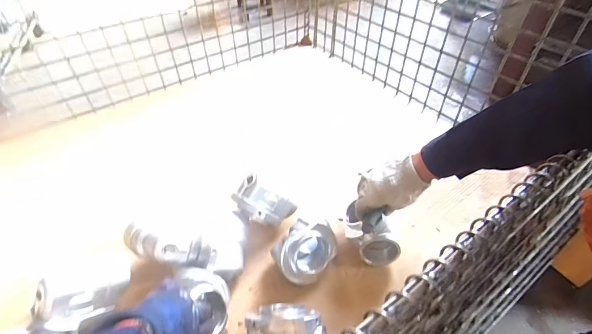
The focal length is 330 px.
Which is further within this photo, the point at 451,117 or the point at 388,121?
the point at 388,121

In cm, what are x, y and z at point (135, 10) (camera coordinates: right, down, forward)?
(-45.3, -44.2, 94.2)

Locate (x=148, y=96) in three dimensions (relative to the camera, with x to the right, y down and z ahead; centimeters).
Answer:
(-48.1, -22.9, 108.2)

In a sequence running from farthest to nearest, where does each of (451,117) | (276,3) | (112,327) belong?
(276,3) → (451,117) → (112,327)

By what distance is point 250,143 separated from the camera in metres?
1.166

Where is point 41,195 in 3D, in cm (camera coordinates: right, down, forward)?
(-65.9, 7.3, 86.5)

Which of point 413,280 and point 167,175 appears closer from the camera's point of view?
point 413,280

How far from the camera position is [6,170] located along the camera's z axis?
0.903 meters

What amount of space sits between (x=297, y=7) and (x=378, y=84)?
17.41 inches

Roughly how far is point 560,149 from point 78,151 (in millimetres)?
1177

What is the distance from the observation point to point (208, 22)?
1.073m

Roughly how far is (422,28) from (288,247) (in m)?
0.718

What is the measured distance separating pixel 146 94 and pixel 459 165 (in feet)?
3.170

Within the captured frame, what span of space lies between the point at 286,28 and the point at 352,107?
430 mm

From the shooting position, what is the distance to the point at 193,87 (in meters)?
1.149

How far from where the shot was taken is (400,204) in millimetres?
539

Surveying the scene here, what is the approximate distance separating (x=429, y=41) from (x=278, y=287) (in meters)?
0.768

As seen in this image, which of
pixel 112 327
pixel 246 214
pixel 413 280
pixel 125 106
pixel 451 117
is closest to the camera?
pixel 413 280

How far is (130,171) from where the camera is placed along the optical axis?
109.6 cm

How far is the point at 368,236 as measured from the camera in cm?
60.3

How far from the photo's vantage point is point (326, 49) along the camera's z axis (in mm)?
1279

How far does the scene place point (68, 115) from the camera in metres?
0.974
